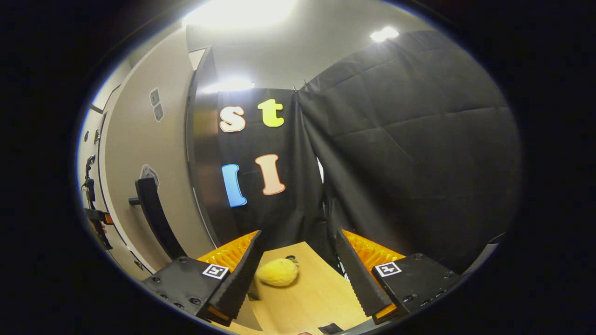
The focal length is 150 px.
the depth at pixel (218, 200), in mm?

421 mm

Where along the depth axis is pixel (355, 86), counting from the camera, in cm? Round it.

64 cm

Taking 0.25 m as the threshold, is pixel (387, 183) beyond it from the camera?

Yep

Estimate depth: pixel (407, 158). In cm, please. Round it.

48 cm

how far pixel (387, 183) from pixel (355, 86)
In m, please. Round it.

0.59 m

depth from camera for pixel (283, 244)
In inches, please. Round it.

39 in

